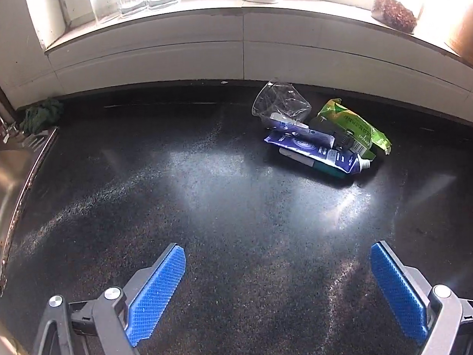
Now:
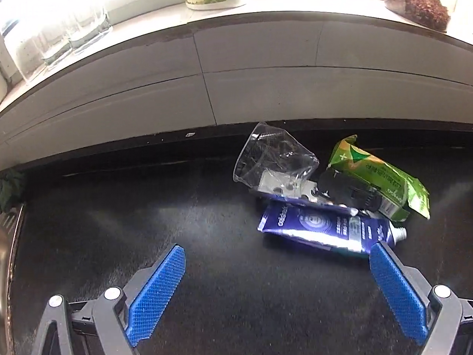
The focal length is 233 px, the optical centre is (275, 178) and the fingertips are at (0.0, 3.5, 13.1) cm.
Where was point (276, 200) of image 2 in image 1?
[279, 129]
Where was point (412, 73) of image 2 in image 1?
[388, 62]
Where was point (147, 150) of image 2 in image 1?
[188, 90]
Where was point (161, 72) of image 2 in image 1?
[215, 35]
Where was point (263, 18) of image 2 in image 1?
[289, 12]
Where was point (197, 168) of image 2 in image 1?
[224, 108]
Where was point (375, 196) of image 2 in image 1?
[349, 138]
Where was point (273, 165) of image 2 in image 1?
[280, 105]
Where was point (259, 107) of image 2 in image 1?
[276, 70]
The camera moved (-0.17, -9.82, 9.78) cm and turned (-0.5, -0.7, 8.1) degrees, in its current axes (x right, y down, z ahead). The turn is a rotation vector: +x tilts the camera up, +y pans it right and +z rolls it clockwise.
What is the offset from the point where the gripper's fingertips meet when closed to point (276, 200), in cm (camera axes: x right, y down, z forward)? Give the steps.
In image 1: (279, 129)
Lens distortion: small
With the camera's turn undone = (279, 129) rotated by (0.5, 0.7, -8.1) degrees = (275, 127)
Disparity in y = 127 - 200 = -73 px
Pixels from centre = 127 - 178 = -51 px
Depth = (focal length * move down - pixels from centre * move ahead) / disparity = (233 * (-9.82) - (-51) * 9.78) / (-73) = (-2288.06 - (-498.78)) / (-73) = -1789.28 / (-73) = 24.5 cm
Right of the camera = (x - centre x) * depth / focal length = (276 - 275) * 24.5 / 233 = 0.1 cm
Down from the camera = (y - centre y) * depth / focal length = (200 - 178) * 24.5 / 233 = 2.3 cm
From the fingertips = (right, down, depth) - fingertips = (0.1, 2.3, 24.5) - (0.0, 3.5, 13.1) = (0.1, -1.2, 11.4) cm
If I closed now, would that point be between the fingertips? no
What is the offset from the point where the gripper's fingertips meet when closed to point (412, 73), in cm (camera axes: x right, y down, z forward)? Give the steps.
In image 1: (388, 62)
Lens distortion: too large to triangulate
Depth ~ 21.1 cm
Right of the camera ~ 15.6 cm
Down from the camera ~ -12.0 cm
From the fingertips = (right, down, depth) - fingertips = (15.6, -12.0, 21.1) - (0.0, 3.5, 13.1) = (15.6, -15.5, 8.0) cm
If I closed now, would that point be between the fingertips? no
